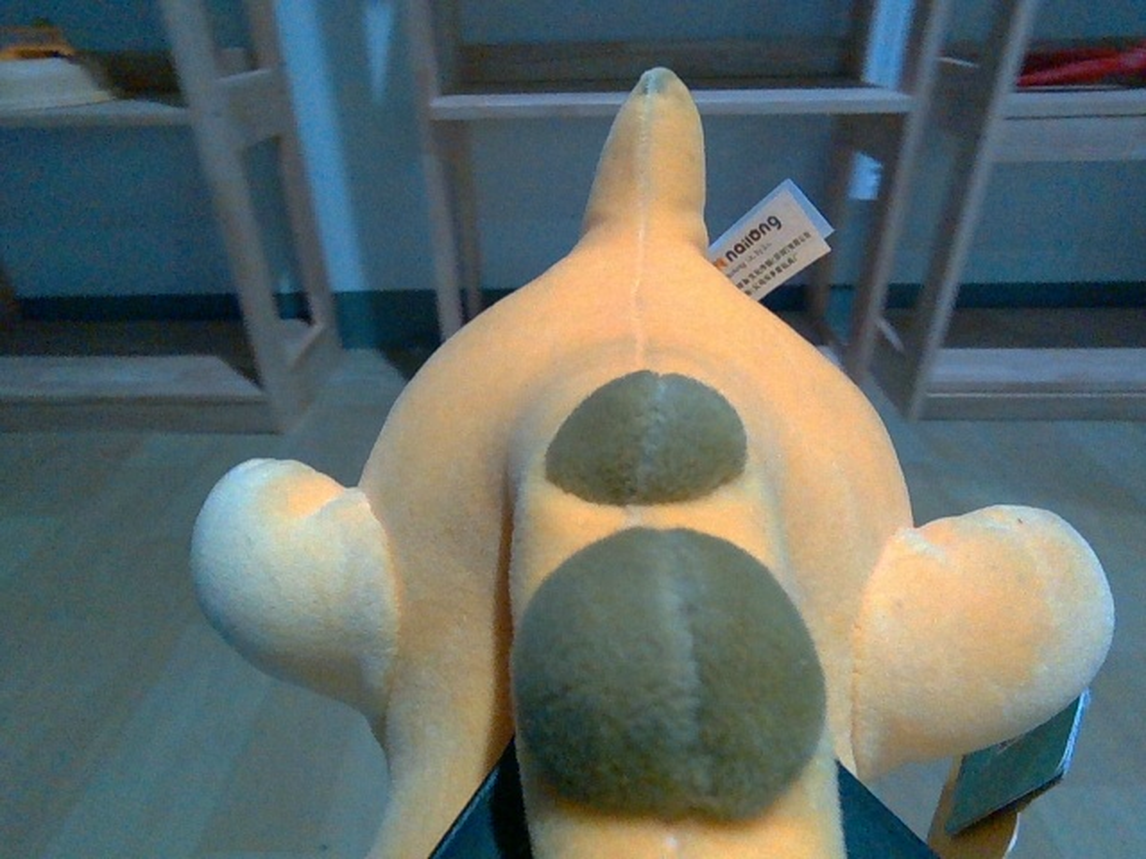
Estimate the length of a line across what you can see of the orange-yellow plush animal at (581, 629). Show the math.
Actual size: about 10.7 cm
Edge pixels: (388, 799), (855, 389)
Apparent size = sqrt((855 - 388)^2 + (799 - 389)^2) = 621 px
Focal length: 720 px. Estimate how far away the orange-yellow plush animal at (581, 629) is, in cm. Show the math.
Depth = focal length * actual size / apparent size = 720 * 10.7 / 621 = 12.4 cm
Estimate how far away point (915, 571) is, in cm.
12.1
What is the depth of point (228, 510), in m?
0.132
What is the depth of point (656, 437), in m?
0.068
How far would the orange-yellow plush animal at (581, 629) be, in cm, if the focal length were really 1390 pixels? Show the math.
Depth = focal length * actual size / apparent size = 1390 * 10.7 / 621 = 24.0 cm
